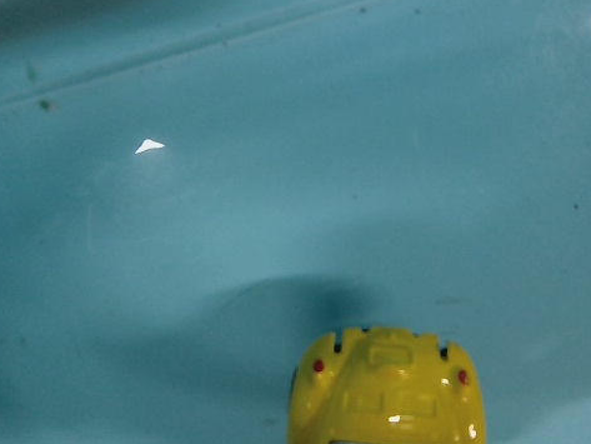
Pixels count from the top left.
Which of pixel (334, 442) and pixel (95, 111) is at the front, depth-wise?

pixel (334, 442)

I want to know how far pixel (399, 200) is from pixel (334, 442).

about 6.7 cm

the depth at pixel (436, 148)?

about 15.1 cm

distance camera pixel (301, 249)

about 16.3 cm

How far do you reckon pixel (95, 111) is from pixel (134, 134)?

about 1.1 cm

